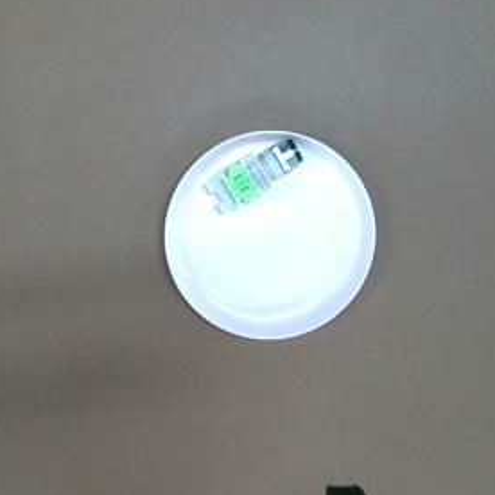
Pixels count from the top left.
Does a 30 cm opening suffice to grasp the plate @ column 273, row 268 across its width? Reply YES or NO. YES
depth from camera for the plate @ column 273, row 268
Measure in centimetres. 62.7 cm
